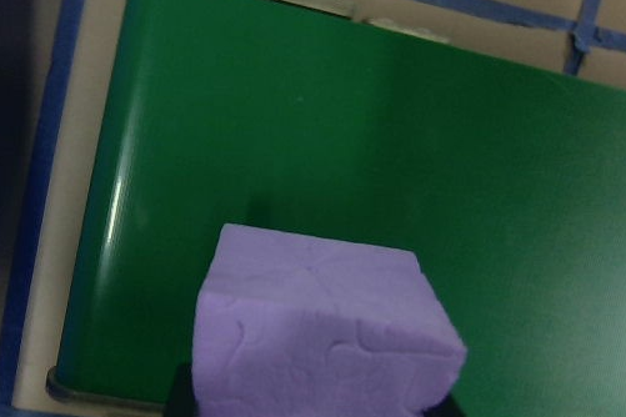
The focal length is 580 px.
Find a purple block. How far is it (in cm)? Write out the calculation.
Position in the image: (326, 345)
Edges: (194, 355), (464, 355)
Span in the image = 464 − 194 = 270 px
True span ≈ 6.2 cm
Distance = focal length × true span ÷ span in the image = 580 × 6.2 ÷ 270 = 13.3 cm
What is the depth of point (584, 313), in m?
0.228
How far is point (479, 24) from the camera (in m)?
0.279
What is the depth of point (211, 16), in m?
0.198
